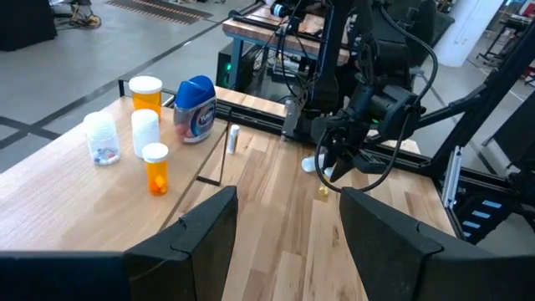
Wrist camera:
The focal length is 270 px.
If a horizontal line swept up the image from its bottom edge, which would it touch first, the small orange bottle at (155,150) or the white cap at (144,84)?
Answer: The small orange bottle.
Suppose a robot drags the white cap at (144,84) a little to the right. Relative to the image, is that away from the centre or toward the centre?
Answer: Toward the centre.
